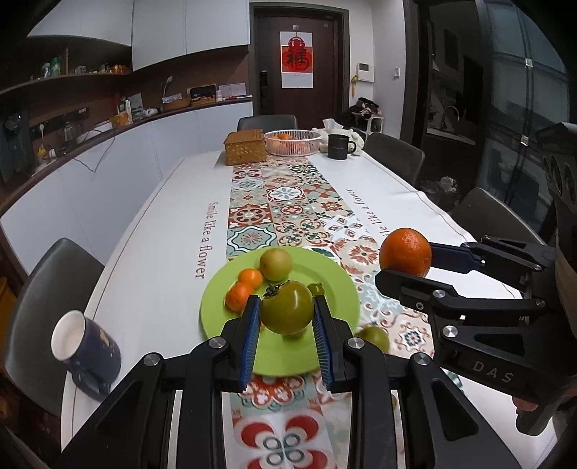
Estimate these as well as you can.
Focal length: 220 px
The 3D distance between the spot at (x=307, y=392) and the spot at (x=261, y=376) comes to 5.7 cm.
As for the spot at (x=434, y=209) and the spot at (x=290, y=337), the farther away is the spot at (x=434, y=209).
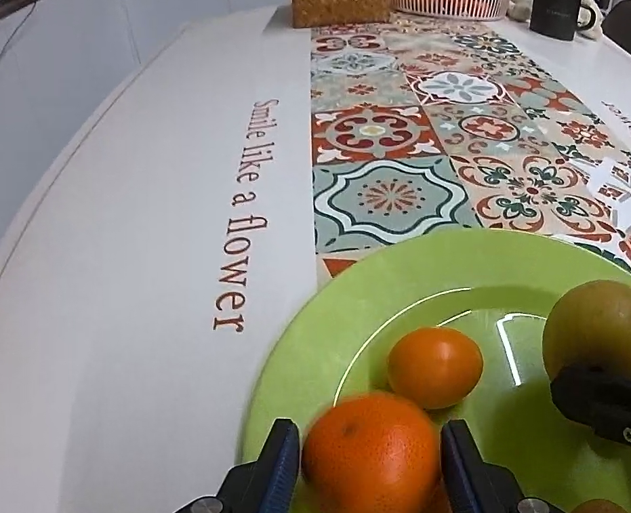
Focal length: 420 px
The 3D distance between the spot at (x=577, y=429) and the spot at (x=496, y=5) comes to 74.0 cm.
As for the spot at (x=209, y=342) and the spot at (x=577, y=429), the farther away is the spot at (x=209, y=342).
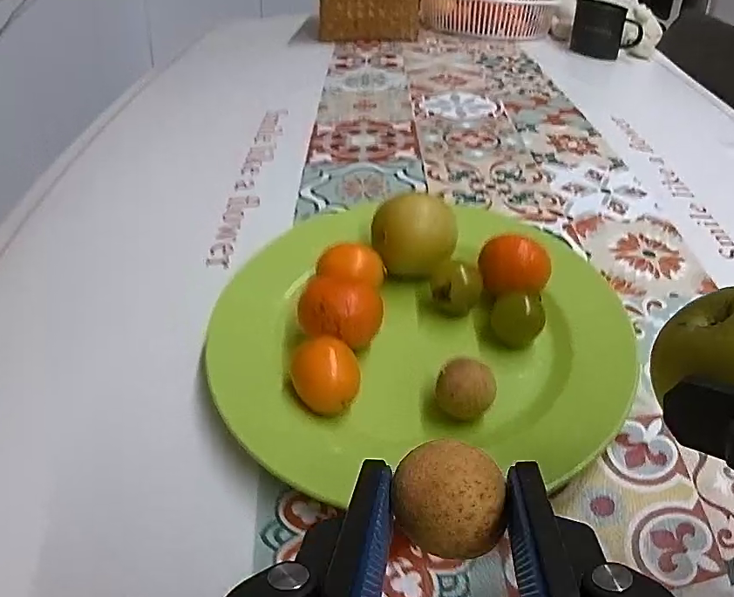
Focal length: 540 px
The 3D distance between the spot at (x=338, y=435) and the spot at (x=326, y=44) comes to 72.3 cm.
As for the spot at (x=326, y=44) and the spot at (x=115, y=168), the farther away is the spot at (x=326, y=44).
